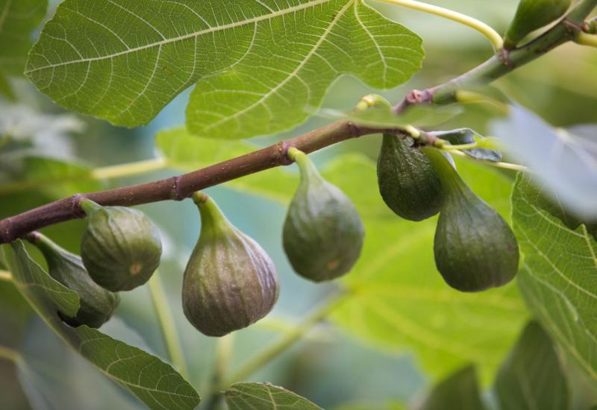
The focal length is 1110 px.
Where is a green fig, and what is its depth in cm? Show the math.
Pixel: (225, 276)
Edge pixels: (204, 194), (233, 331)
Size in the image = √((233 - 204)² + (331 - 194)²) = 140 px
Real size ≈ 5.5 cm
Distance from the camera = focal length × real size / size in the image = 1110 × 5.5 / 140 = 43.6 cm
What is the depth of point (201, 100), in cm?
48.2
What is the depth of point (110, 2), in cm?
44.6
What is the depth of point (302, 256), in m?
0.412
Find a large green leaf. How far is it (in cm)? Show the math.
Pixel: (419, 287)
Edge pixels: (342, 159), (486, 381)
Size in the image = √((486 - 342)² + (381 - 159)²) = 265 px
Real size ≈ 15.3 cm
Distance from the camera = focal length × real size / size in the image = 1110 × 15.3 / 265 = 64.1 cm
